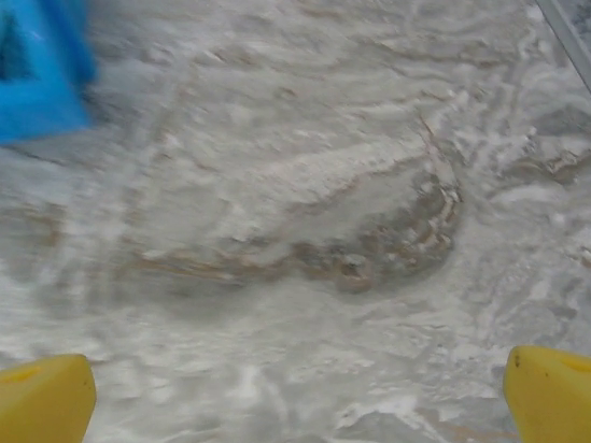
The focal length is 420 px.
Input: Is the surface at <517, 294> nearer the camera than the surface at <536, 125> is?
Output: yes
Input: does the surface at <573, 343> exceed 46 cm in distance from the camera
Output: no
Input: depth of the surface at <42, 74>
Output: approximately 21.8 cm
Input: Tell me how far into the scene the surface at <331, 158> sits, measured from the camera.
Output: approximately 28.3 cm
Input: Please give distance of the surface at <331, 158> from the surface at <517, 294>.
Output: approximately 14.1 cm
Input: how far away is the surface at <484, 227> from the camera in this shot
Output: approximately 26.6 cm
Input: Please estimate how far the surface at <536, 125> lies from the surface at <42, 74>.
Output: approximately 32.0 cm
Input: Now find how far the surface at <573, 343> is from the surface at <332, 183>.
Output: approximately 16.8 cm
